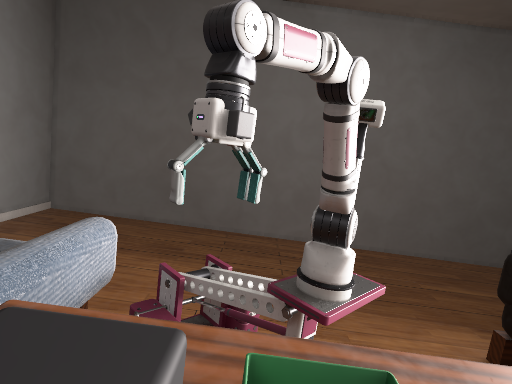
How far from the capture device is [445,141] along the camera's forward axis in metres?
3.762

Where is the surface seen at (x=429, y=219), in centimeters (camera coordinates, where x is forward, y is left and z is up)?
(390.1, -221.1, -35.0)

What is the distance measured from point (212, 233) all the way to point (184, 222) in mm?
438

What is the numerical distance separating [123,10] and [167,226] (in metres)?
2.639

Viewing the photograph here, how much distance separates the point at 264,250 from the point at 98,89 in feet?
9.237

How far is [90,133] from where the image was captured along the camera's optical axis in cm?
384.6

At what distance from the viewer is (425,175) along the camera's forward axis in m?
3.825

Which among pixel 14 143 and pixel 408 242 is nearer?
pixel 14 143

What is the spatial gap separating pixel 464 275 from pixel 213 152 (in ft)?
10.708

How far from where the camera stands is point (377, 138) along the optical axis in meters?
3.775

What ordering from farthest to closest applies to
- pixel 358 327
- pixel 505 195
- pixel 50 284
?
pixel 505 195 > pixel 358 327 > pixel 50 284

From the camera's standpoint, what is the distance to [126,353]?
300 millimetres

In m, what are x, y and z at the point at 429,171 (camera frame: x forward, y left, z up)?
(3.817, -2.163, 0.256)

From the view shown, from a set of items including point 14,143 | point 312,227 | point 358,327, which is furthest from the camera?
point 14,143

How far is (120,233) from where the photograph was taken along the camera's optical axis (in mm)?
3365

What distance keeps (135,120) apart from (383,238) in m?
3.482

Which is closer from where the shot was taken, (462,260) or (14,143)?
(14,143)

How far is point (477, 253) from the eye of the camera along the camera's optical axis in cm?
394.8

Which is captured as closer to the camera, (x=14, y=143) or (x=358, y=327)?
(x=358, y=327)

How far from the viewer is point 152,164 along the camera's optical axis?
12.738 ft

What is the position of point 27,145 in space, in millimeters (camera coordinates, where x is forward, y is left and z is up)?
(3491, 2605, 530)

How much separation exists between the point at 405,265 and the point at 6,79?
186.19 inches

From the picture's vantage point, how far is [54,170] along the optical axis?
3.921 meters
